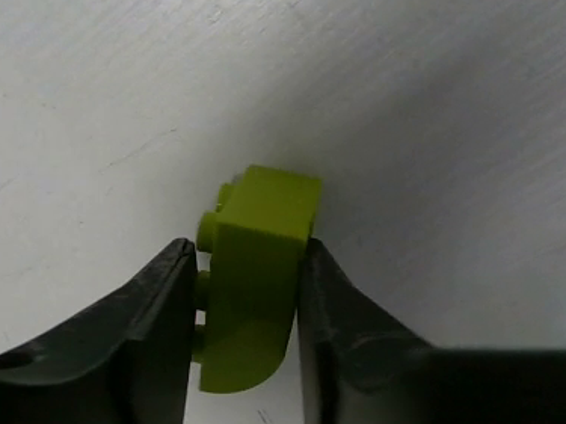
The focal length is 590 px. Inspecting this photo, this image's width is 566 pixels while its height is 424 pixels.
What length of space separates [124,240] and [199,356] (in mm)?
44

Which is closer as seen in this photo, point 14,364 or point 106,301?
point 14,364

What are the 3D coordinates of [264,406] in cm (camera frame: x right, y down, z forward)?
(-0.6, 6.0, 18.5)

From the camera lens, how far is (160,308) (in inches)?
3.87

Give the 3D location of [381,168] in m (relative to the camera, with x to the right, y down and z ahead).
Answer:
(0.024, -0.011, 0.146)

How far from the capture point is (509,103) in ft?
0.442

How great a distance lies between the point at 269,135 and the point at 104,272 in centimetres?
6.5

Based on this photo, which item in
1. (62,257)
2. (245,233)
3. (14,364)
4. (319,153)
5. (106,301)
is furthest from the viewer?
(62,257)

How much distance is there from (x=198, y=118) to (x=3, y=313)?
0.306 feet

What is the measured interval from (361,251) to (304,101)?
0.140 feet

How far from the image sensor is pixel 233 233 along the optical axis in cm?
12.6

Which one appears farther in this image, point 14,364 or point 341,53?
point 341,53

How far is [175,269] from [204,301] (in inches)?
0.79

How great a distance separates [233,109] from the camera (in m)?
0.144

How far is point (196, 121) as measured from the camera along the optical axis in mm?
146

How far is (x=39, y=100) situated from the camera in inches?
5.87

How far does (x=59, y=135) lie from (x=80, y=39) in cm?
2.6

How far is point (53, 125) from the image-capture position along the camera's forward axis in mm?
152

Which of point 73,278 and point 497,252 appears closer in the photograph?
point 497,252

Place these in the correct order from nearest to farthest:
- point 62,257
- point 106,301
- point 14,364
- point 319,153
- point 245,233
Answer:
point 14,364
point 106,301
point 245,233
point 319,153
point 62,257

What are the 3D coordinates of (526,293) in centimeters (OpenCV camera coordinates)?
(6.3, 2.1, 15.6)

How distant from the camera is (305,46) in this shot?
0.135m

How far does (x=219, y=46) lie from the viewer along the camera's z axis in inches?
5.40
